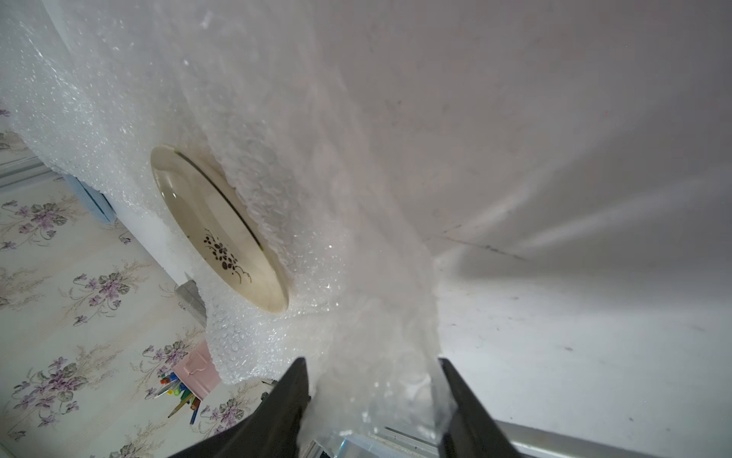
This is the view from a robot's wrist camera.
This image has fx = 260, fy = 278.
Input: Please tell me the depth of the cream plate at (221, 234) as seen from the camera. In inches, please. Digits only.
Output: 9.4
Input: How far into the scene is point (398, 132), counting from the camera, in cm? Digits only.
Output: 8.9
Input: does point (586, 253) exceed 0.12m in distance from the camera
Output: No
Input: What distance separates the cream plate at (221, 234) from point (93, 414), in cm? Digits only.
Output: 70.9
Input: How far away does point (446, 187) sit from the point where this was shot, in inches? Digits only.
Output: 3.6
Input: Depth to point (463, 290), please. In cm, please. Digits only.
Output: 11.6
